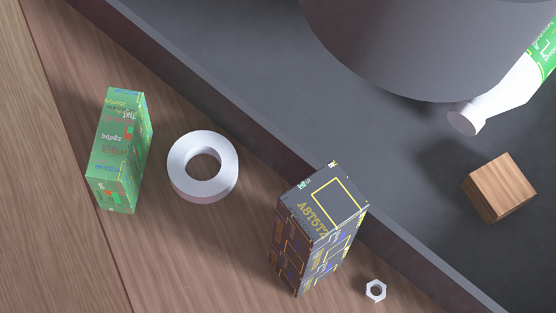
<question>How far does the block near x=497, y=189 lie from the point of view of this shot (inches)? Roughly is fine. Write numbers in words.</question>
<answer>twenty-nine inches</answer>
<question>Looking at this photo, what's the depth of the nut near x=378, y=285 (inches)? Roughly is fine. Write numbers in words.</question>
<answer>twenty-eight inches</answer>
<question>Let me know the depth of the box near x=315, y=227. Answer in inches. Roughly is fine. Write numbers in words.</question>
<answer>twenty-two inches</answer>
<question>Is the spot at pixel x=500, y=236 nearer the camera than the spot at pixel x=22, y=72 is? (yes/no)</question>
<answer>yes</answer>
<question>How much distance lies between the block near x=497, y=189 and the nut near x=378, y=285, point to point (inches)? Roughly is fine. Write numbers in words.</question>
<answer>five inches</answer>
